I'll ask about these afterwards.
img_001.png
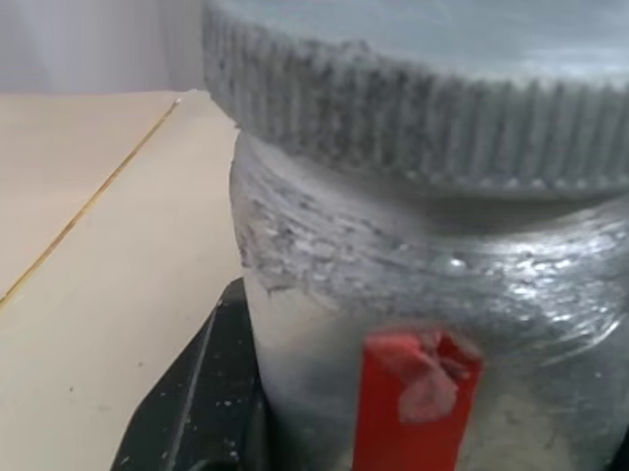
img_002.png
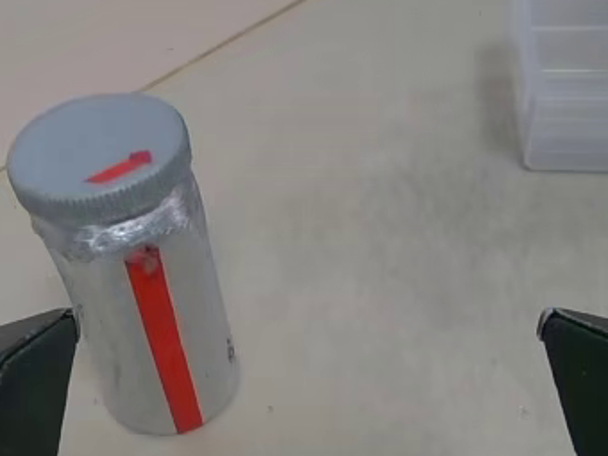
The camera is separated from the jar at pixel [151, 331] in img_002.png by 0.205 metres.
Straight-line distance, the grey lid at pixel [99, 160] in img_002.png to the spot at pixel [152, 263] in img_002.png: 0.032 metres.
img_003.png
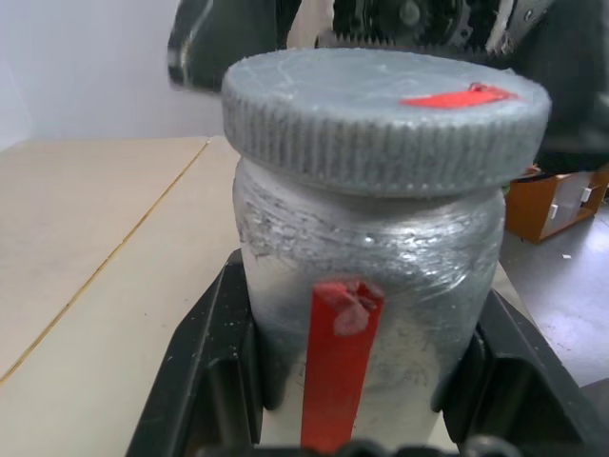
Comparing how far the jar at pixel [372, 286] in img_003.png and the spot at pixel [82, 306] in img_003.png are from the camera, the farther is the spot at pixel [82, 306] in img_003.png.
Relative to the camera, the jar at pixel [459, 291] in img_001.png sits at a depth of 0.053 metres.
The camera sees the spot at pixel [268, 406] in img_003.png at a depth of 0.073 metres.
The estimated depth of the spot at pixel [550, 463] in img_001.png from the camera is 0.059 metres.
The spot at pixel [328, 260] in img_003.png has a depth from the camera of 0.053 metres.
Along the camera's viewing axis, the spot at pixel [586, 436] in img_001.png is 0.058 metres out.
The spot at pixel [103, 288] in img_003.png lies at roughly 0.336 metres from the camera.
